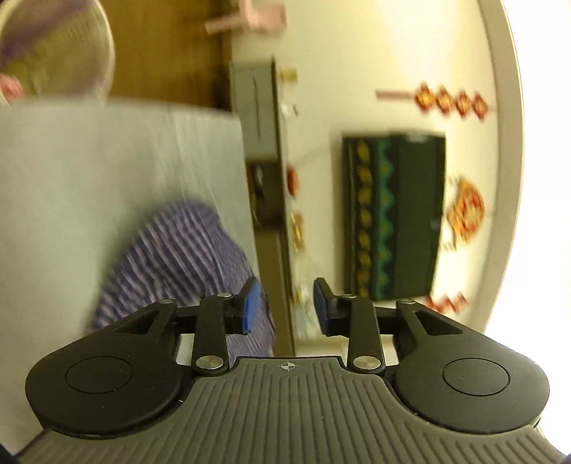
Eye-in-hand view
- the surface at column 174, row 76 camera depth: 1.11 m
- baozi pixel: no baozi visible
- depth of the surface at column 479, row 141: 1.74 m
